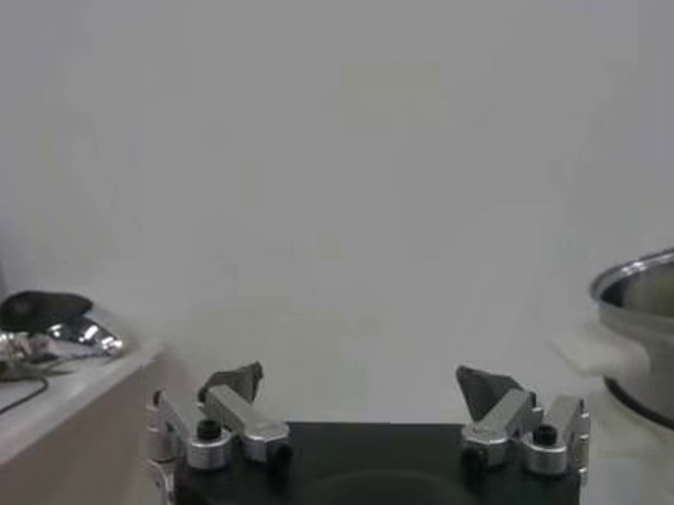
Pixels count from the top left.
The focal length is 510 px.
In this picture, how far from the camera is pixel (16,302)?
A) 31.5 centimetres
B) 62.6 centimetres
B
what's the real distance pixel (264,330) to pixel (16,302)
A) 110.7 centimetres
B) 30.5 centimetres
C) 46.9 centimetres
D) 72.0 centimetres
B
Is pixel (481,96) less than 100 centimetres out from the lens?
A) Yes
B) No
A
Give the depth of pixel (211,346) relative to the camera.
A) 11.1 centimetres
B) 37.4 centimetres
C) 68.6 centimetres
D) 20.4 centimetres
C
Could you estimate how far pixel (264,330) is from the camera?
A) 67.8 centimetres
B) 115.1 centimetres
A
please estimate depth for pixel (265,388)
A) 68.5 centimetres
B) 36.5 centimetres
A
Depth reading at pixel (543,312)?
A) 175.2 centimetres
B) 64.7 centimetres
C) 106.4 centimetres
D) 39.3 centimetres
B
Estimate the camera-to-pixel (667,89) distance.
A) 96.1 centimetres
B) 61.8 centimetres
B
